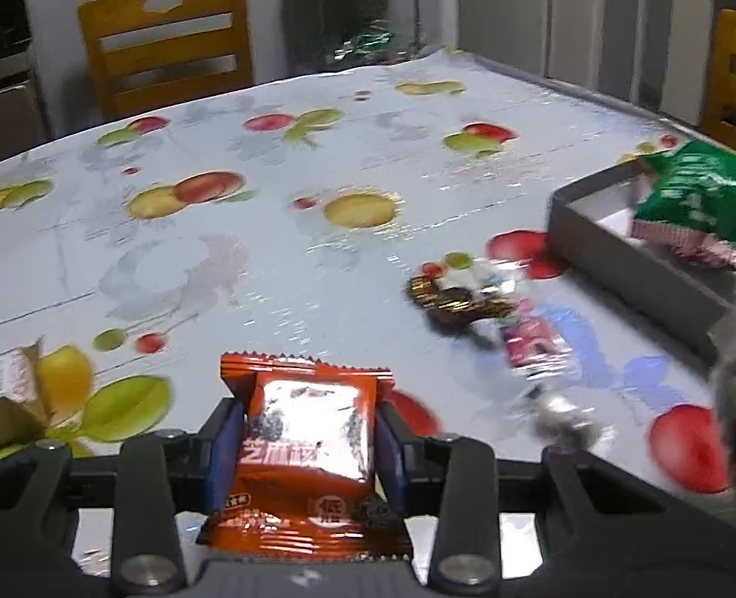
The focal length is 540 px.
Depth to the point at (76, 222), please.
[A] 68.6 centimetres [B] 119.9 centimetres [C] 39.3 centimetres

C

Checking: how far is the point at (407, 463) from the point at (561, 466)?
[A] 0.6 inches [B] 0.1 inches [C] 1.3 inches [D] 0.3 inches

C

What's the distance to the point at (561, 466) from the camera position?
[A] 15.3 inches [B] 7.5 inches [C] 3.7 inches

C

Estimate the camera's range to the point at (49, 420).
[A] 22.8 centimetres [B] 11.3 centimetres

A

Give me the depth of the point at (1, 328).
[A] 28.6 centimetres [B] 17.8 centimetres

A

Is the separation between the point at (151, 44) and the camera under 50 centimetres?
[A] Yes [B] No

B

